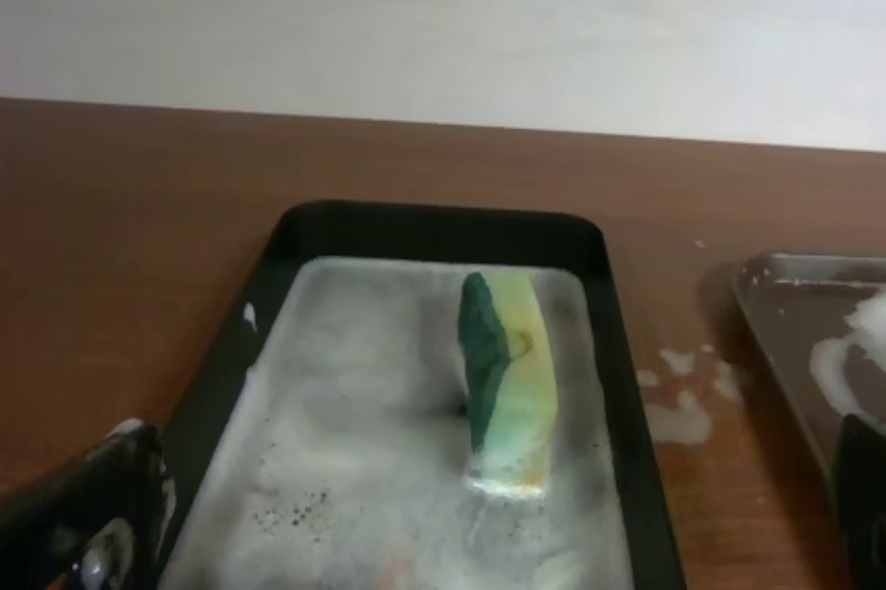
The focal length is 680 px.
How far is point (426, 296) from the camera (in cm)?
39.4
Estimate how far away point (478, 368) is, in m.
0.299
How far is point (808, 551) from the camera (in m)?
0.272
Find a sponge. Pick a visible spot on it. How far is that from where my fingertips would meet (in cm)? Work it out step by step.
Where the fingertips would meet: pixel (498, 456), depth ≈ 9.5 cm
Sponge: pixel (501, 327), depth ≈ 30.9 cm
Ahead = object depth - fingertip depth = 30.9 - 9.5 = 21.4 cm
Right of the fingertips ≈ -0.1 cm
Down from the fingertips ≈ 1.6 cm
Distance = sqrt(ahead^2 + right^2 + down^2) = sqrt(21.4^2 + (-0.1)^2 + 1.6^2) = 21.5 cm
